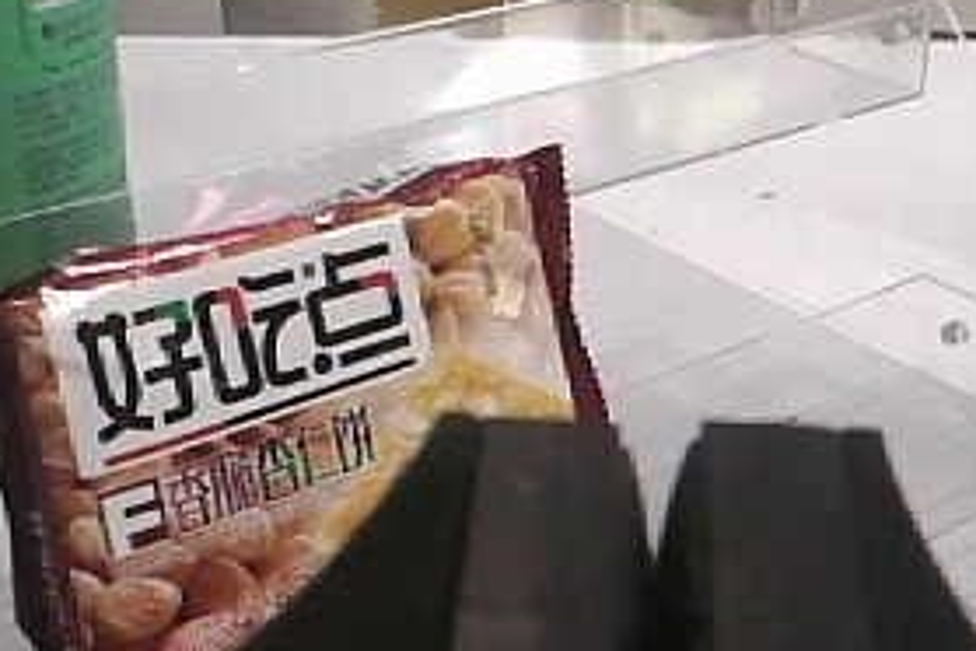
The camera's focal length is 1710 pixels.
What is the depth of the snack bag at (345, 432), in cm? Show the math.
Actual span ~ 13.3 cm
Edges: (12, 524), (589, 365)
Span in the image = sqrt((589 - 12)**2 + (524 - 365)**2) = 599 px
Depth = focal length * actual span / span in the image = 1710 * 13.3 / 599 = 38.0 cm
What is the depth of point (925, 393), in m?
0.562
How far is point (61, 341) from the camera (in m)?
0.333
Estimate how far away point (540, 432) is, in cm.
11.2
